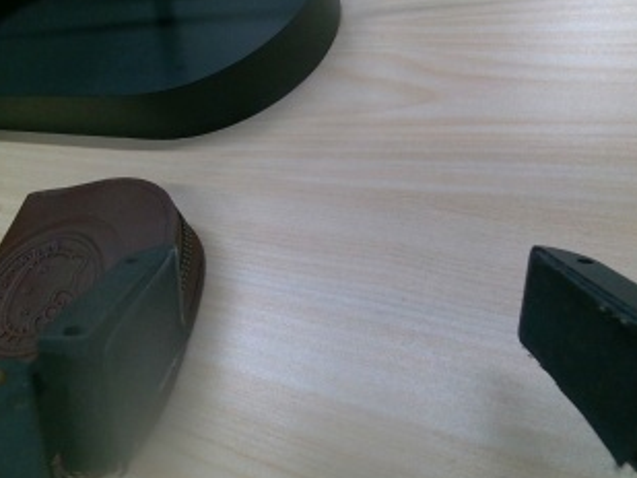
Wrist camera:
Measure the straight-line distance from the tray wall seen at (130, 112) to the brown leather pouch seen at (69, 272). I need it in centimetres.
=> Approximately 8.7cm.
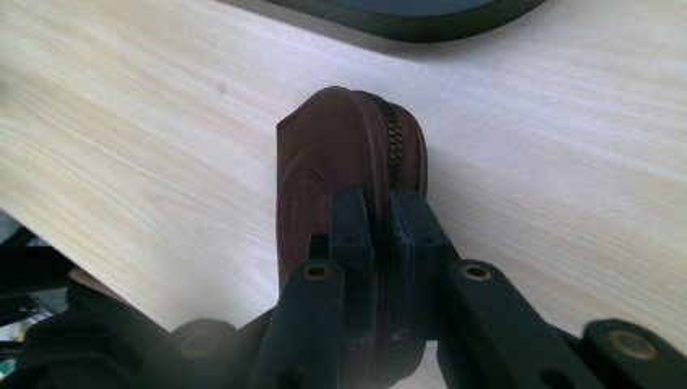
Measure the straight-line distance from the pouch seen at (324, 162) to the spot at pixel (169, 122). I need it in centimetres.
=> Approximately 11.8cm.
